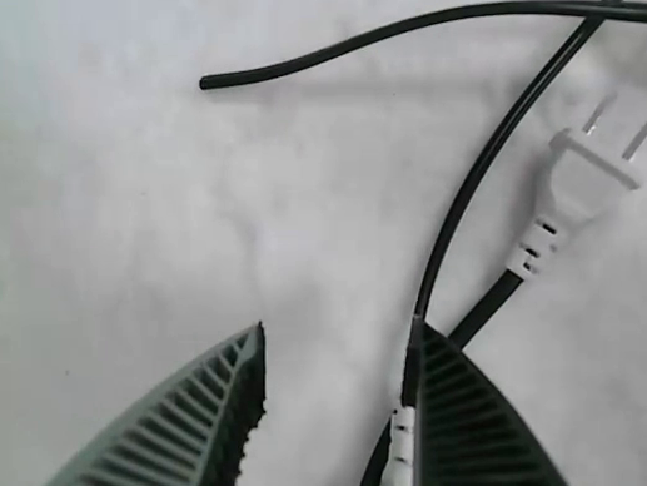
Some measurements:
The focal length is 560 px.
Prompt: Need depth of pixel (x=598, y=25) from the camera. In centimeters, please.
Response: It's roughly 15.8 centimeters from the lens.

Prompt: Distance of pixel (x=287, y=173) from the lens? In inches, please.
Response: Around 6.6 inches.

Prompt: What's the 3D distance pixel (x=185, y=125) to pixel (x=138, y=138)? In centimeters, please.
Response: 1.6 centimeters

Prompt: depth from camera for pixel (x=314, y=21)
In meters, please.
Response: 0.171 meters from the camera.

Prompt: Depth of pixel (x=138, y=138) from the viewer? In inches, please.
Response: Roughly 6.8 inches from the viewpoint.

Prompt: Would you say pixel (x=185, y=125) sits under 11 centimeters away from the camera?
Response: No.

